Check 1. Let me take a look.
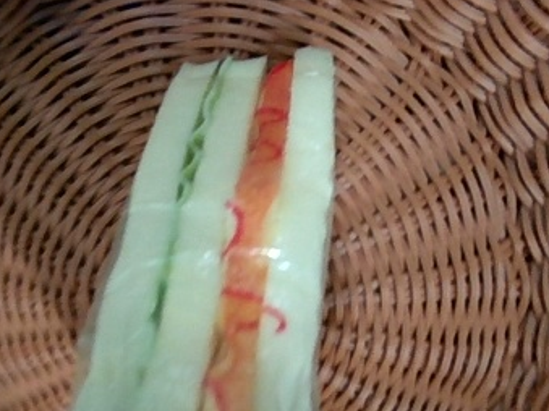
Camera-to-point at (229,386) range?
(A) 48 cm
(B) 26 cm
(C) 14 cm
(C)
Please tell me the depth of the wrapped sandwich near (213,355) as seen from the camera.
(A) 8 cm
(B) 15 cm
(B)
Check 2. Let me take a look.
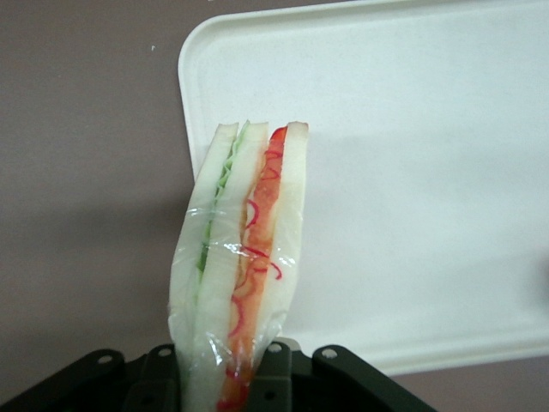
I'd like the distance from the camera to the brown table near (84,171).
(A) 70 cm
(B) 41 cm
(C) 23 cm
(C)
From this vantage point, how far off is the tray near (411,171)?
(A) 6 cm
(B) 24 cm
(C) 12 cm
(B)
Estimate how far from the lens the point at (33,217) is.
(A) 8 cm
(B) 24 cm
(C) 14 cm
(B)
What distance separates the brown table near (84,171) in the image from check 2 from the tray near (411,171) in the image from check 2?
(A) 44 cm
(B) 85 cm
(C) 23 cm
(C)
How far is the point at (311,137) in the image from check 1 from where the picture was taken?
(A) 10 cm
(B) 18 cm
(B)
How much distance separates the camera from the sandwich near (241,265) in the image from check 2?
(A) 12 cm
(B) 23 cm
(A)
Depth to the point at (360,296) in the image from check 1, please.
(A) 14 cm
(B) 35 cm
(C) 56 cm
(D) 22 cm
(D)
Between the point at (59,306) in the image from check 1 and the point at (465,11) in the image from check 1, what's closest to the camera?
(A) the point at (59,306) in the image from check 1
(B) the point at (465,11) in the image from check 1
(B)
